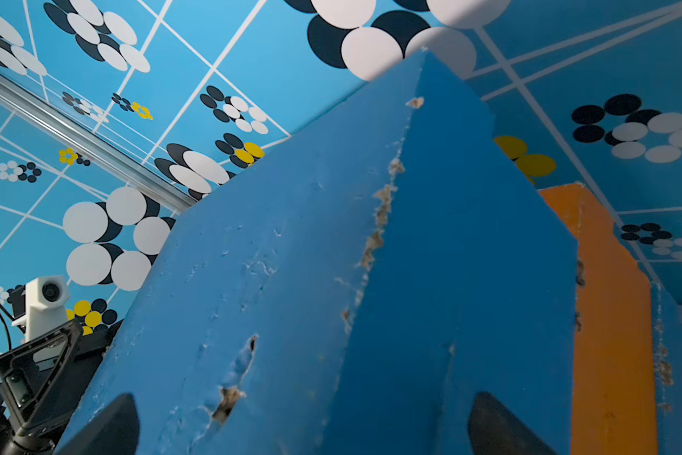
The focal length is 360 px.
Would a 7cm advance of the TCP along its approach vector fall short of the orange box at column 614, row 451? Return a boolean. False
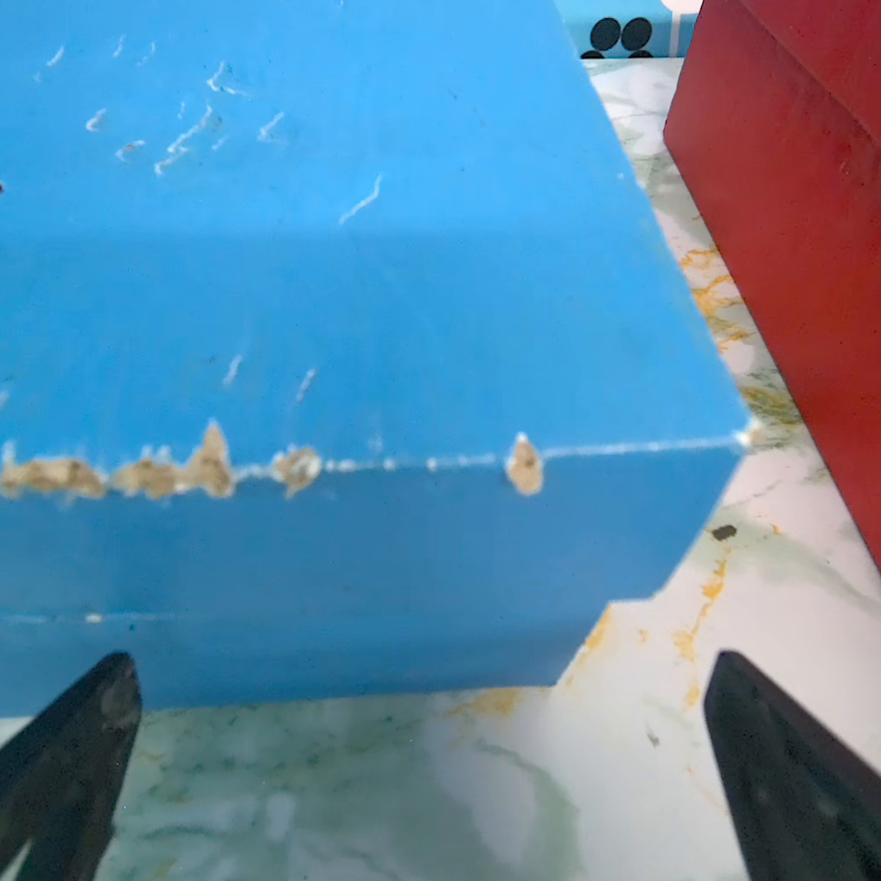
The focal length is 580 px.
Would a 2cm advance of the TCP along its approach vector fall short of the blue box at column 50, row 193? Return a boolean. True
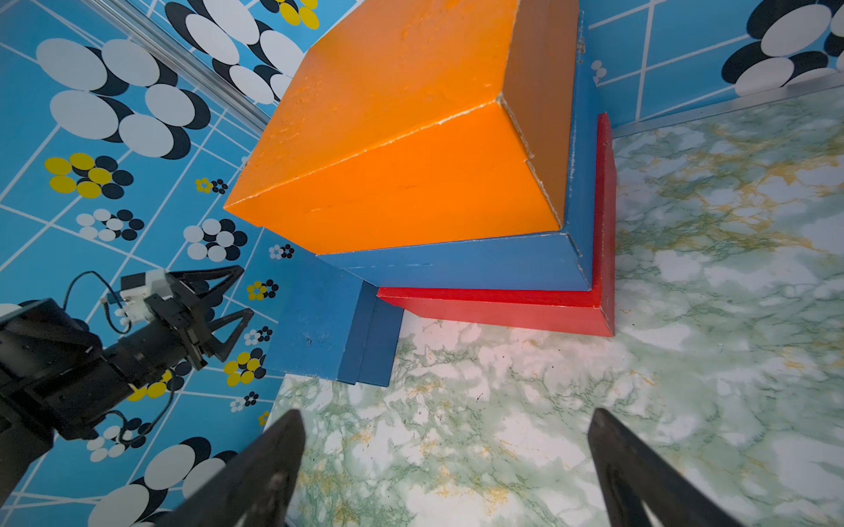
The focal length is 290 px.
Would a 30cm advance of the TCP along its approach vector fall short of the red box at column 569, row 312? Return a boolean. False
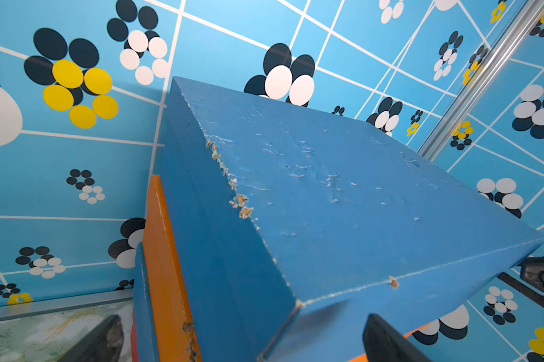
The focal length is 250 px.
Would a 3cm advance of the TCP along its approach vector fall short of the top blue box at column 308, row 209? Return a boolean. True
